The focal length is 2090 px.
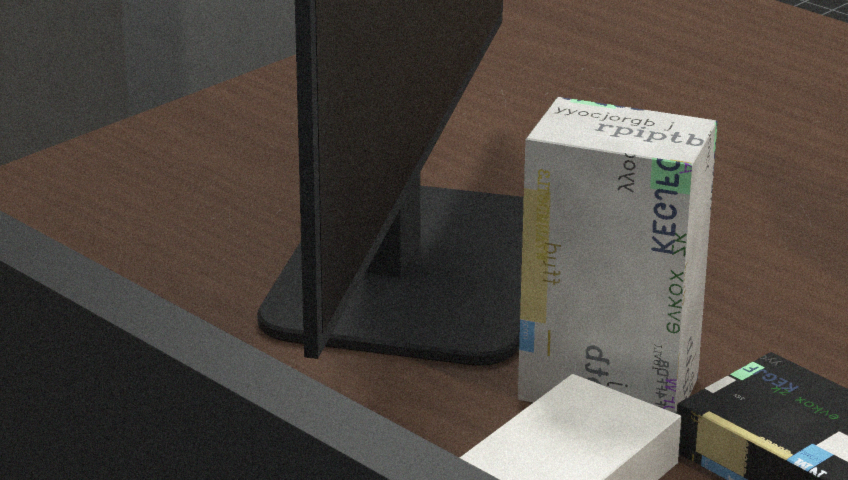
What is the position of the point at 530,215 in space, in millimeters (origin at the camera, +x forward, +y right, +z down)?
(1199, 61, -14)

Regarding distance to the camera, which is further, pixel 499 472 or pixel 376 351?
pixel 376 351

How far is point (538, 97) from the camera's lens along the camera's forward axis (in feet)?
5.430

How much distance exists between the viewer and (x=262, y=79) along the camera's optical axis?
1684 mm

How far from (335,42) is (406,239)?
0.296m

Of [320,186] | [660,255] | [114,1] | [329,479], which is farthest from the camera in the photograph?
[114,1]

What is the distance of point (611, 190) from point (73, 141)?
55.1cm

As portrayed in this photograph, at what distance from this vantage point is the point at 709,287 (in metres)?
1.384

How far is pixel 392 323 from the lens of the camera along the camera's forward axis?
4.333ft

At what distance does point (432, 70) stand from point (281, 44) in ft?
2.634

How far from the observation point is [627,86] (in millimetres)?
1675

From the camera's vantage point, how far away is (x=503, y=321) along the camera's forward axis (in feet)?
4.343

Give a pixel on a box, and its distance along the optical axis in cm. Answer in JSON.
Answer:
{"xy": [615, 250], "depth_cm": 119.0}

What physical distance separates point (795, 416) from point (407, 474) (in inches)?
26.54

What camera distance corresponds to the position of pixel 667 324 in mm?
1200

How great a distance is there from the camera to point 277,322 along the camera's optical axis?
132.1 cm

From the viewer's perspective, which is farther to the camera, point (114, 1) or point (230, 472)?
point (114, 1)

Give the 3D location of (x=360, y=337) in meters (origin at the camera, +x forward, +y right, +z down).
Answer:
(1.305, -0.040, 0.061)
